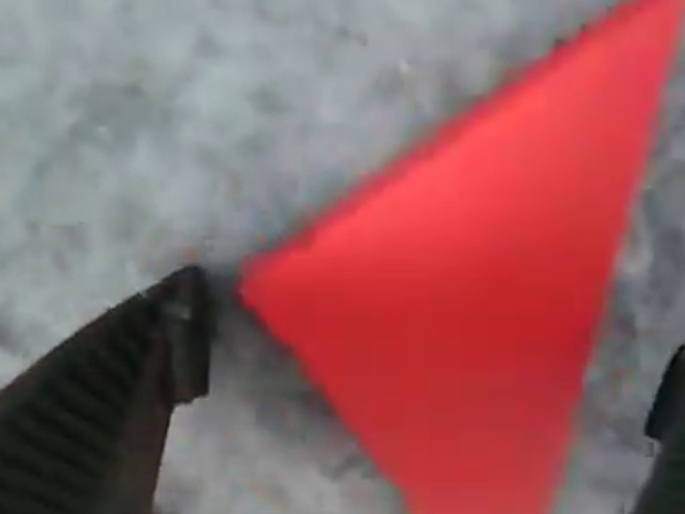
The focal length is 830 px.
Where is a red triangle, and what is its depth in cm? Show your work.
Position in the image: (437, 301)
Endpoints: (321, 220), (605, 298)
Apparent span = √((605 - 321)² + (298 - 220)²) = 295 px
Actual span ≈ 4.1 cm
Distance = focal length × actual span / apparent span = 830 × 4.1 / 295 = 11.5 cm
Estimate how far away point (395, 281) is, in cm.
11.3
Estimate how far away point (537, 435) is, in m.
0.121
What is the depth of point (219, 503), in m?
0.128
